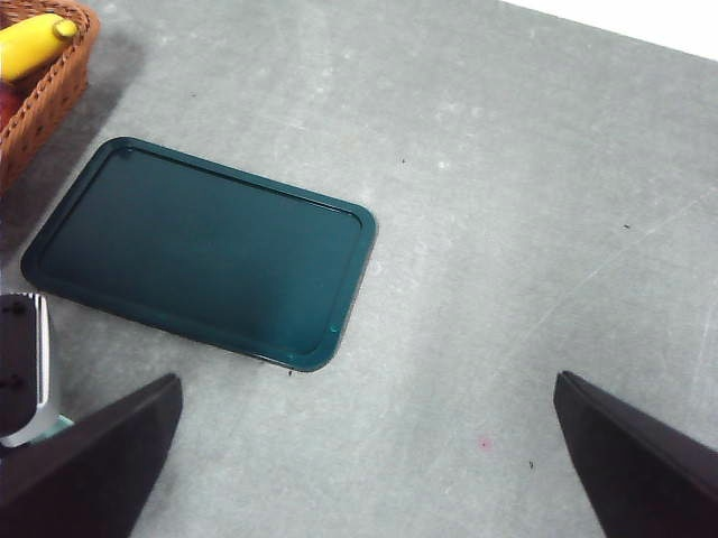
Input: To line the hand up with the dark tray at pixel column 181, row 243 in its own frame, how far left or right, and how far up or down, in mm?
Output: left by 162 millimetres / down by 67 millimetres
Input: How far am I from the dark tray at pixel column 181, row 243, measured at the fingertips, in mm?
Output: 358 millimetres
